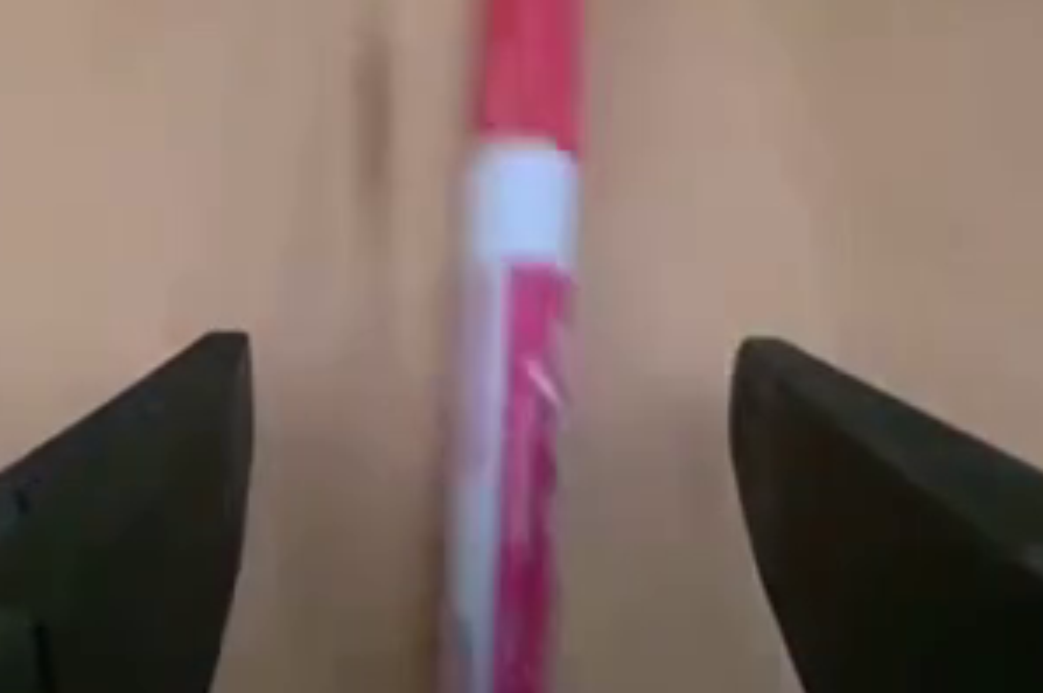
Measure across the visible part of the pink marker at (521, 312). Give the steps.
Physical size: about 1.2 cm
Opposite edges: (456, 310), (568, 314)
Size in the image = sqrt((568 - 456)^2 + (314 - 310)^2) = 112 px
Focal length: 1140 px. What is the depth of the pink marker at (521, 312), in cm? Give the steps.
Depth = focal length * physical size / size in the image = 1140 * 1.2 / 112 = 12.2 cm
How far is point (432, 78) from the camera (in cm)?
13.1
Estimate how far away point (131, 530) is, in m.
0.069
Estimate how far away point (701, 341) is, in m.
0.124
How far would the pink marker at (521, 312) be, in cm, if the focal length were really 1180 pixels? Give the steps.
Depth = focal length * physical size / size in the image = 1180 * 1.2 / 112 = 12.6 cm
